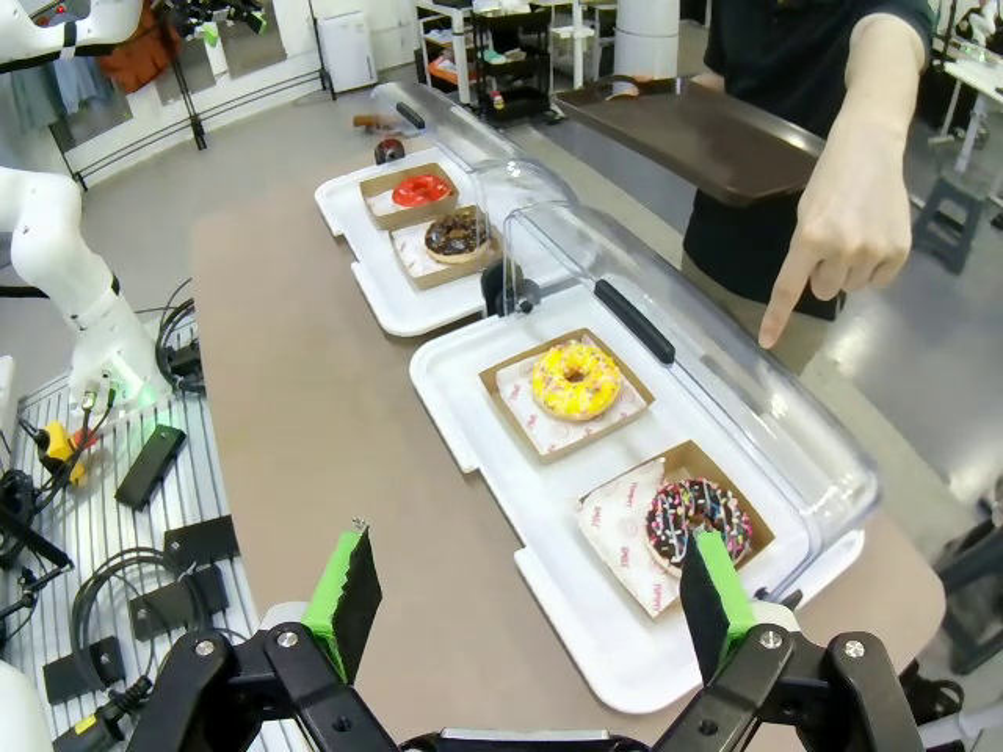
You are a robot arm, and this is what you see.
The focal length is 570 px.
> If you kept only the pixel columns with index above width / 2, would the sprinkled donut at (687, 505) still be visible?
Yes.
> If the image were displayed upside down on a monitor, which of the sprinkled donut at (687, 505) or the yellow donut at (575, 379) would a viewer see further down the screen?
The yellow donut.
